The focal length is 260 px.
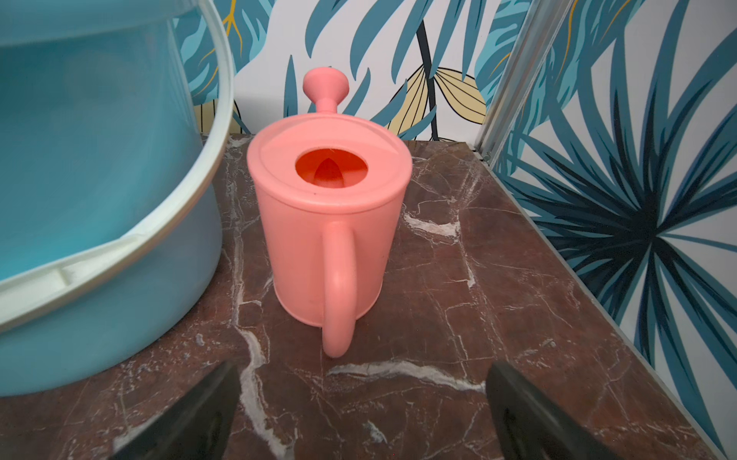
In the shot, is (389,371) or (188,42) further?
(188,42)

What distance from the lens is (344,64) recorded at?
380 millimetres

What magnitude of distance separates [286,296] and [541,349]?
8.16 inches

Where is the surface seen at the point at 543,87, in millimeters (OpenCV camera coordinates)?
(267, -192, 381)

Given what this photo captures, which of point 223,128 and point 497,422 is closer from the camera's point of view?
point 497,422

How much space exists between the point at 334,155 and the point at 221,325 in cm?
14.6

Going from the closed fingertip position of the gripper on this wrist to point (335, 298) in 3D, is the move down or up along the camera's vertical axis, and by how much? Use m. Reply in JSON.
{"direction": "up", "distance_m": 0.021}

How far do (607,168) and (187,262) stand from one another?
424 millimetres

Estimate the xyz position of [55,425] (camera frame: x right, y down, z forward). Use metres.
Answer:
(-0.175, 0.106, 0.147)

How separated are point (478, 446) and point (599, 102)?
14.30 inches

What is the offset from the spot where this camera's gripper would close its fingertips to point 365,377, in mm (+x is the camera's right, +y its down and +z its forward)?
(2, 48, 86)

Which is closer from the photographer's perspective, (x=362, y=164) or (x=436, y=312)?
(x=362, y=164)

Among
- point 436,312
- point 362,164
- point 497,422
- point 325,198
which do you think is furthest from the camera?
point 436,312

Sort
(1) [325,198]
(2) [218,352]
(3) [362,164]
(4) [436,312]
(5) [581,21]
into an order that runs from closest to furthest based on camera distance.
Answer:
1. (1) [325,198]
2. (3) [362,164]
3. (2) [218,352]
4. (4) [436,312]
5. (5) [581,21]

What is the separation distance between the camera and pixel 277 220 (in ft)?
0.46

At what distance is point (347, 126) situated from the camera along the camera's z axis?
0.541 ft

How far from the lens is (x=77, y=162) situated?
0.09 m

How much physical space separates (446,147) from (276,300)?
1.150 feet

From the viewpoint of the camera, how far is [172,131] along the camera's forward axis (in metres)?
0.13

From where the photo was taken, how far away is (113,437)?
14.6cm

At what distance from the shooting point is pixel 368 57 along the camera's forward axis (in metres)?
0.38

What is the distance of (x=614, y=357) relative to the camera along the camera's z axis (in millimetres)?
212

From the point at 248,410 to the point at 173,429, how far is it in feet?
0.38

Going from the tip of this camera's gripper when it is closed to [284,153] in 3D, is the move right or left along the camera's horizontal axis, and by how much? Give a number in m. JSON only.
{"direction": "left", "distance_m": 0.044}

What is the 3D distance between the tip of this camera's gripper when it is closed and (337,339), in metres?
0.04

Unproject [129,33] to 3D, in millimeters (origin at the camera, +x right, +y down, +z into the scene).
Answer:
(-84, -65, 94)

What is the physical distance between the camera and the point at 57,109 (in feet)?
0.27
